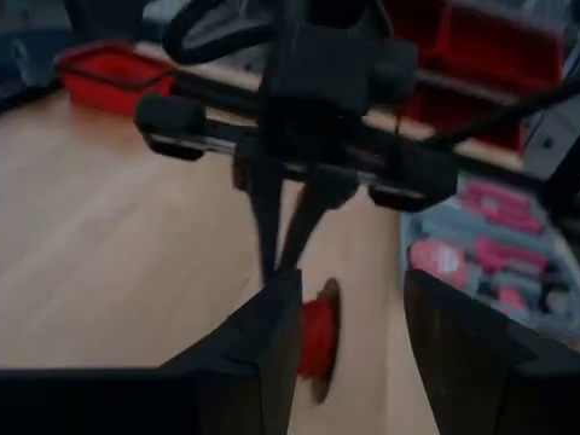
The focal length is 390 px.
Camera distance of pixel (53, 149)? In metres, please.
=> It's 0.447 metres away.
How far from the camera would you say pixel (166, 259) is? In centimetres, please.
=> 35.2 centimetres from the camera.
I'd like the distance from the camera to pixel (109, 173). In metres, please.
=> It's roughly 0.433 metres from the lens.
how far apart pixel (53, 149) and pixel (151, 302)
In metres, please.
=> Roughly 0.246 metres in a straight line.
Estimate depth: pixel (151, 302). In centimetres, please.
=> I'd estimate 31.4 centimetres.
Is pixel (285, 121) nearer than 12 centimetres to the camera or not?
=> No.
